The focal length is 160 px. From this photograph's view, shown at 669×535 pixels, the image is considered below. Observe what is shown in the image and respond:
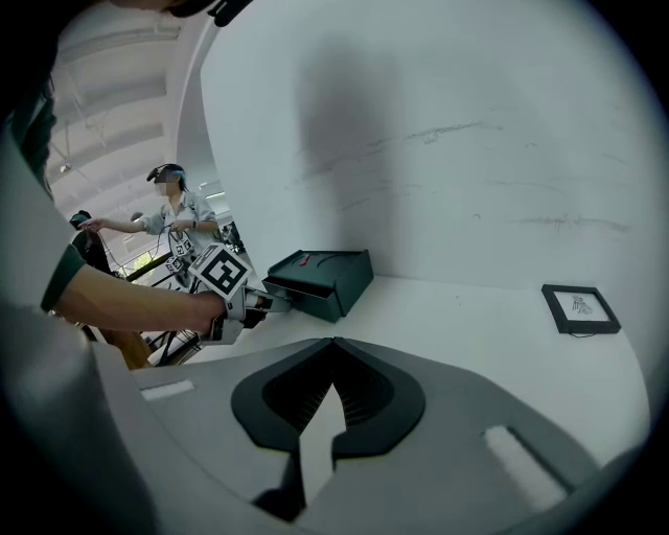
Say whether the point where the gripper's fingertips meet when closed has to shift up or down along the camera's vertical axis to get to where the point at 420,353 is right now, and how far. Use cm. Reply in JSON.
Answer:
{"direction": "down", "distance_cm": 7.0}

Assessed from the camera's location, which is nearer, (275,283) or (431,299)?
(431,299)

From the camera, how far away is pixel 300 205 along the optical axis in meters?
0.434

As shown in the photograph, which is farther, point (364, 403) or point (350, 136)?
point (350, 136)

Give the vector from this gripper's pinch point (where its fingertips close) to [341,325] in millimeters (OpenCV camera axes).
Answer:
(17, 57, 170)

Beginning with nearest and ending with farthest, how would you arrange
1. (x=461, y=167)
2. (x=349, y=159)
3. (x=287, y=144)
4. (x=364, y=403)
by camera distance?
1. (x=364, y=403)
2. (x=461, y=167)
3. (x=349, y=159)
4. (x=287, y=144)

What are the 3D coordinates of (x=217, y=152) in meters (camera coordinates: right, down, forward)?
(-0.600, -0.577, 0.591)

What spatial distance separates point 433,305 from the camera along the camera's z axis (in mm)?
253

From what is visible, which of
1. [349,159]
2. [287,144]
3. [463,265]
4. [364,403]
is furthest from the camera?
[287,144]

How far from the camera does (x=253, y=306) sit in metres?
0.251

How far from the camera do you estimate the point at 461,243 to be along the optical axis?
24.1 centimetres

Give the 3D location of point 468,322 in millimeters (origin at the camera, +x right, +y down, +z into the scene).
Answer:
(209, 90, 197)

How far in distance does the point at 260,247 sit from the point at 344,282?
0.577 meters

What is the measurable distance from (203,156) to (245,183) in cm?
307.6

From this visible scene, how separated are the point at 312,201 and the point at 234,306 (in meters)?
0.315

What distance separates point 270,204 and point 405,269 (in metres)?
0.485

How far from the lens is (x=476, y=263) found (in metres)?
0.237

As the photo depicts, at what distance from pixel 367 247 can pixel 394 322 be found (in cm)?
18.5

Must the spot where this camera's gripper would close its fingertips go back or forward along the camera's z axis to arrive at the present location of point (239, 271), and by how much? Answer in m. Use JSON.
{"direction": "forward", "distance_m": 0.116}

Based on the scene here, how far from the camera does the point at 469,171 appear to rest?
183 mm

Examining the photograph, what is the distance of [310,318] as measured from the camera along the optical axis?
31.2cm

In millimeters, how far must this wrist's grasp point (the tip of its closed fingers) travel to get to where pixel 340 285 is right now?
173

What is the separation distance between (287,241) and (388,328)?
448 mm

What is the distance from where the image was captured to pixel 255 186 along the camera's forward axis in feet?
1.718

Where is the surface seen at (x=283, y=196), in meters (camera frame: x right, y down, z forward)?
(-0.163, -0.214, 0.461)

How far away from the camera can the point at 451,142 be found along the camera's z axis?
17.8 centimetres
